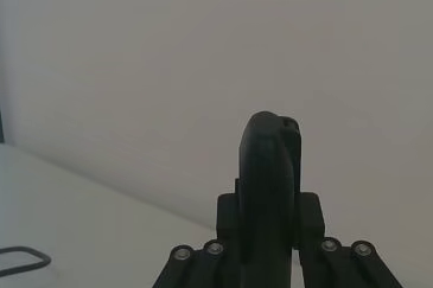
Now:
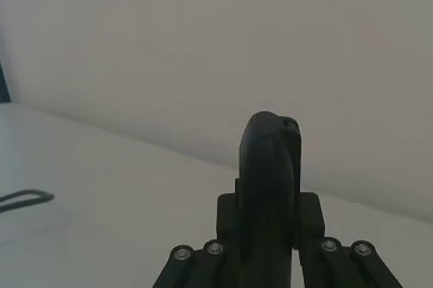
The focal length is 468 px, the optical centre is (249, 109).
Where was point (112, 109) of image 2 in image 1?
[106, 162]
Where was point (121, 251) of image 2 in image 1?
out of view
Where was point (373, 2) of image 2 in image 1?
[373, 99]
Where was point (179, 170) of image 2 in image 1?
[170, 233]
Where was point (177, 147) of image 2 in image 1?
[168, 207]
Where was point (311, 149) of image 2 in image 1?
hidden
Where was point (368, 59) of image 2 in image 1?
[364, 149]
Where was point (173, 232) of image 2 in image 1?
out of view
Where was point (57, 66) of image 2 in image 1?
[56, 114]
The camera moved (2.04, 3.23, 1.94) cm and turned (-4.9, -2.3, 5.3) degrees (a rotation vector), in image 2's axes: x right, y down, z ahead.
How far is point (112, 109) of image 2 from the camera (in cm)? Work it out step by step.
Same point in image 1: (106, 162)
Lens distortion: small
With the camera's turn undone = (106, 162) rotated by (4.9, 2.3, -5.3) degrees = (131, 133)
Disparity in y = 133 - 109 = 24 px
Pixels from centre = 133 - 109 = 24 px
Depth = (focal length × move down - pixels from centre × move ahead) / disparity = (468 × 3.23 - 24 × 1.94) / 24 = (1511.64 - 46.56) / 24 = 1465.08 / 24 = 61.0 cm
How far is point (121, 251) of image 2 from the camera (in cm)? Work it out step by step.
Same point in image 1: out of view, so can't triangulate
Depth ≈ 37.7 cm
